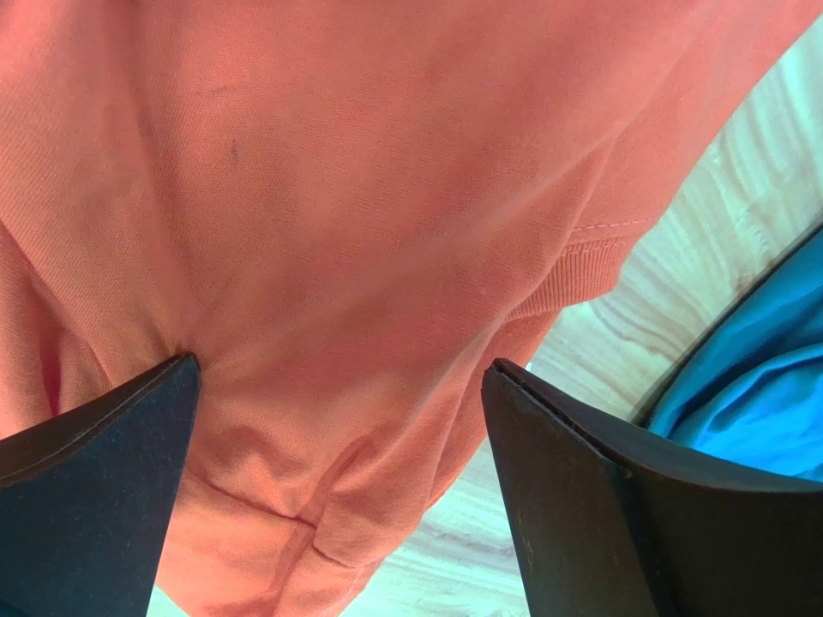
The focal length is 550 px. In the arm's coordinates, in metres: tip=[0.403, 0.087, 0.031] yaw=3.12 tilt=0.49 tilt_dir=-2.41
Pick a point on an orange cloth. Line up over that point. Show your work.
Orange cloth: pixel (306, 189)
Where the gripper would land: (327, 354)
Offset right in the image ≈ -0.002 m
Offset up in the image ≈ 0.047 m
Image right, in the arm's axes = (cos(yaw), sin(yaw)) = (cos(3.12), sin(3.12)) = (-1.000, 0.022)
Image up, in the arm's axes = (-sin(yaw), cos(yaw)) = (-0.022, -1.000)
Move = offset right * image right + offset up * image up = -0.002 * (-1.000, 0.022) + 0.047 * (-0.022, -1.000) = (0.001, -0.047) m
Target = tip + move = (0.403, 0.087) + (0.001, -0.047) = (0.404, 0.040) m
Length of the move = sqrt(0.001^2 + (-0.047)^2) = 0.047 m
Lined up to begin with (within 0.02 m)? 0.047 >= 0.02, so no
